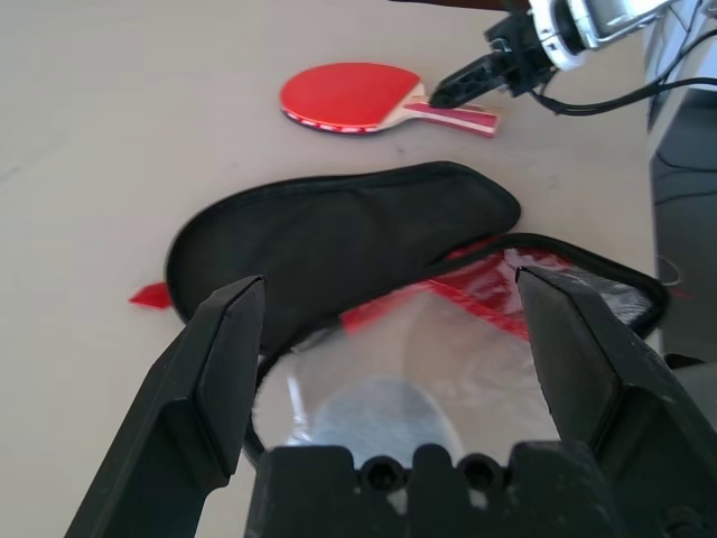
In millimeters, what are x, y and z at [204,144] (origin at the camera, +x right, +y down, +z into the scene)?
(-160, -132, 464)

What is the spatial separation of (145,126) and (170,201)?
0.474 feet

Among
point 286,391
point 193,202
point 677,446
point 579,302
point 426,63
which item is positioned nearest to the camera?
point 677,446

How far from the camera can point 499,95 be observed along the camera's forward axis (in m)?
0.54

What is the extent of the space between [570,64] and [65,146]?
49.1 centimetres

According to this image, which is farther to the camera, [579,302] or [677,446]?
[579,302]

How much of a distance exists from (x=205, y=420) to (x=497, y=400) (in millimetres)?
229

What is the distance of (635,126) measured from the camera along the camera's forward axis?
49.7 cm

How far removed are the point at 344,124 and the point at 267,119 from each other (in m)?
0.09

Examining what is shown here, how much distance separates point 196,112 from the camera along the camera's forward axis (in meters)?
0.51

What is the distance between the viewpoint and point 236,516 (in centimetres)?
23.0

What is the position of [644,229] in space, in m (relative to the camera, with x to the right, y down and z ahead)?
(0.248, -0.036, 0.383)

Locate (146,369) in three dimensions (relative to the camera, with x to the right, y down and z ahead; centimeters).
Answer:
(-13.8, 6.4, 28.8)

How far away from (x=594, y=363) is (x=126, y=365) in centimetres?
28.7

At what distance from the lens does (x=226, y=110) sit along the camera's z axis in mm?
513

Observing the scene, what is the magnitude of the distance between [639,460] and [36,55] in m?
0.78

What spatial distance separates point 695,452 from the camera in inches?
2.68

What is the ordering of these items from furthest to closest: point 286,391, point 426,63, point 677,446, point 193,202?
point 426,63 → point 193,202 → point 286,391 → point 677,446

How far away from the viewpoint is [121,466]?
2.77 inches

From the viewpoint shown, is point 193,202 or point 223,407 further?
point 193,202

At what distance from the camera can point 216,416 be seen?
0.09 meters

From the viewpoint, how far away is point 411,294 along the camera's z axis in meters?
0.32
